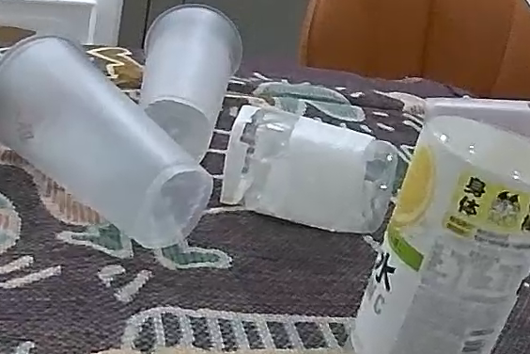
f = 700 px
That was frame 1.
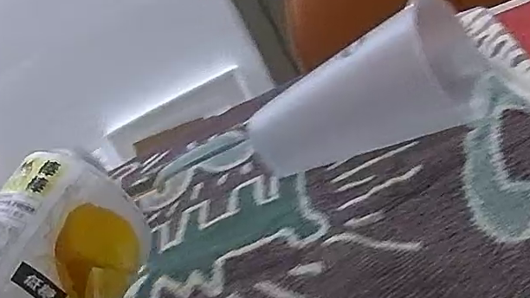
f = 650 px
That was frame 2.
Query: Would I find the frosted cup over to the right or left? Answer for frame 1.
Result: Left
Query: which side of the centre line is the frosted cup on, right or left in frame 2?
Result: Right
